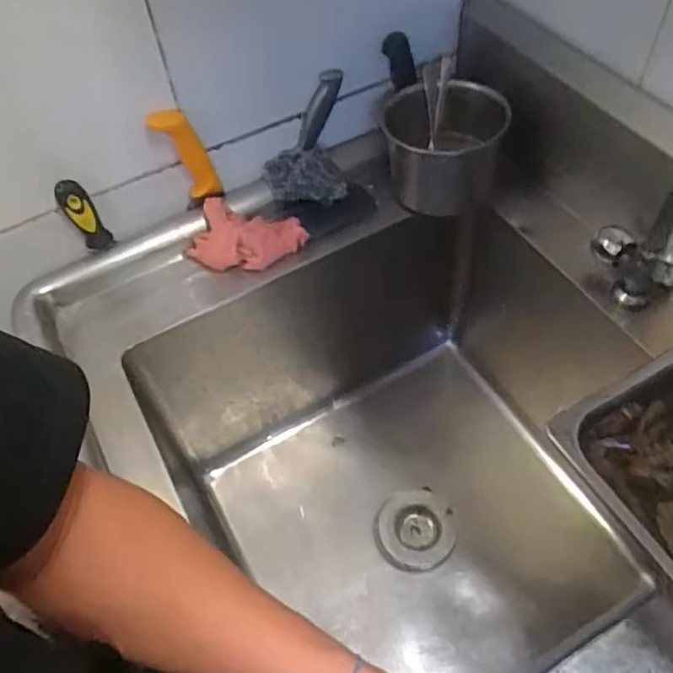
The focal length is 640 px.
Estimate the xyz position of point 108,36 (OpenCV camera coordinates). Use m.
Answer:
(-0.218, -0.286, 0.616)

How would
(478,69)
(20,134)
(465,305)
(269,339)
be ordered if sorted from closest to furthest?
(20,134) → (478,69) → (269,339) → (465,305)

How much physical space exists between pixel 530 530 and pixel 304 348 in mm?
453

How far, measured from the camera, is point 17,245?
758 millimetres

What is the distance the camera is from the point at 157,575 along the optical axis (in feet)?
1.222

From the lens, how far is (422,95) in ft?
2.747

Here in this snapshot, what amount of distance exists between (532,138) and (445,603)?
61.4 centimetres

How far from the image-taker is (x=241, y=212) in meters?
0.821

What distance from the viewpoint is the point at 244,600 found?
38.2 cm

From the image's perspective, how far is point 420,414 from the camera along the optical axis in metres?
1.108

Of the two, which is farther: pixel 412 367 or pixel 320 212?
pixel 412 367

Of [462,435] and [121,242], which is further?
[462,435]

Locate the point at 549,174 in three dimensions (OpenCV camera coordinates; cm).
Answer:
(25.3, -19.3, 76.5)

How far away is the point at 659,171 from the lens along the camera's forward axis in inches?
27.13

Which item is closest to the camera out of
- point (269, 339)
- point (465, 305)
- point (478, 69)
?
point (478, 69)

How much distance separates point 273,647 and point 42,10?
1.903ft

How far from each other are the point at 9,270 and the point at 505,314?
0.714 metres

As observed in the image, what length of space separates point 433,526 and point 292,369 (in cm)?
31.2

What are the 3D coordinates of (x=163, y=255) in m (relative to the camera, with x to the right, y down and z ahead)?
(-0.215, -0.101, 0.800)

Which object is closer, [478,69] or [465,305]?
[478,69]

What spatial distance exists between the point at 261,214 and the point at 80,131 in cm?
23.9

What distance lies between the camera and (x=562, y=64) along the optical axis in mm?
762

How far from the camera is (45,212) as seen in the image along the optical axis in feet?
2.447
